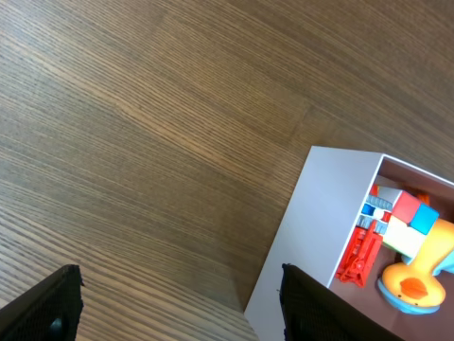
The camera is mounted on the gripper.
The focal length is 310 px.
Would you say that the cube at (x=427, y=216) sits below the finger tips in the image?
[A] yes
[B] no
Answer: B
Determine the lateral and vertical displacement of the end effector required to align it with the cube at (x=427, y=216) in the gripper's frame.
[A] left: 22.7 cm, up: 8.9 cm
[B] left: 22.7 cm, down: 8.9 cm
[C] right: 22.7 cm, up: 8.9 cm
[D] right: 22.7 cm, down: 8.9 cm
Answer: D
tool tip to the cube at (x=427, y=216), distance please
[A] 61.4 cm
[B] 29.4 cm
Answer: B
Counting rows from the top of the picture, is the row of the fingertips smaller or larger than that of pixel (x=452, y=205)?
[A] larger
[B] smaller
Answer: A
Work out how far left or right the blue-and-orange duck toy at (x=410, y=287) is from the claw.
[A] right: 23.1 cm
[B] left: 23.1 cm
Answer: A
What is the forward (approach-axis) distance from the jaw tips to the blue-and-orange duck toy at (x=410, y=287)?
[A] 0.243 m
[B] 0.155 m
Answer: B
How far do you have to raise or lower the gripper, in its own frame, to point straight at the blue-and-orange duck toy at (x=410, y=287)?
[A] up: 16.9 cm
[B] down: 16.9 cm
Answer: B
